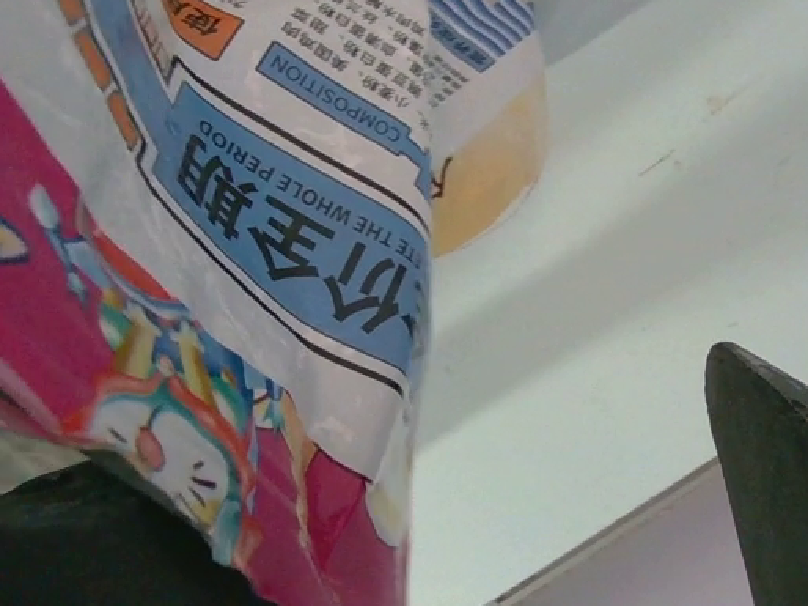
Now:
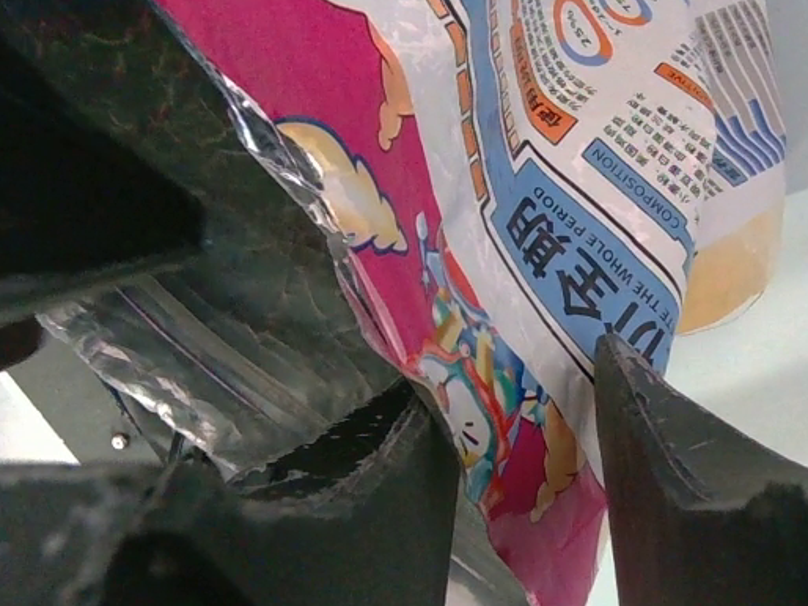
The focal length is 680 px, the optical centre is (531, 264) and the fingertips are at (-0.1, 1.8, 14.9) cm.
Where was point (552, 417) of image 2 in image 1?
[289, 413]
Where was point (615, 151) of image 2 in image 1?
[302, 57]
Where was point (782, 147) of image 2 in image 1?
[530, 15]
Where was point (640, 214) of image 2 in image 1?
[346, 134]
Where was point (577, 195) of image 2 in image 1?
[256, 126]
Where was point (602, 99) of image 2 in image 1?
out of view
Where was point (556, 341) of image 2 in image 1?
[269, 316]
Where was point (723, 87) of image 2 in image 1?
out of view
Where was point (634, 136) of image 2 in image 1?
[325, 32]
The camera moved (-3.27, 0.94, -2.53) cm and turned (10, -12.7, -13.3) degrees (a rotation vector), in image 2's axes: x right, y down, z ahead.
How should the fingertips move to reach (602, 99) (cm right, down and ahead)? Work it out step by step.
Match in image 1: out of view, so can't triangulate
Depth by eye ≈ 17.6 cm
Right of the camera = (x - centre x) · depth / focal length = (602 - 531) · 17.6 / 680 = 1.8 cm
Down from the camera = (y - centre y) · depth / focal length = (99 - 264) · 17.6 / 680 = -4.3 cm
Offset = (right, down, depth) - fingertips = (1.8, -4.3, 17.6) - (-0.1, 1.8, 14.9) = (1.9, -6.1, 2.7) cm
Would the fingertips close on that exact spot? no
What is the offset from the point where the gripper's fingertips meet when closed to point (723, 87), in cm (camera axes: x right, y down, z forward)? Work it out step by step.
Match in image 1: out of view, so can't triangulate
Depth by eye ≈ 27.9 cm
Right of the camera = (x - centre x) · depth / focal length = (723 - 531) · 27.9 / 680 = 7.9 cm
Down from the camera = (y - centre y) · depth / focal length = (87 - 264) · 27.9 / 680 = -7.3 cm
Offset = (right, down, depth) - fingertips = (7.9, -7.3, 27.9) - (-0.1, 1.8, 14.9) = (8.0, -9.1, 13.0) cm
Would the fingertips close on that exact spot? no
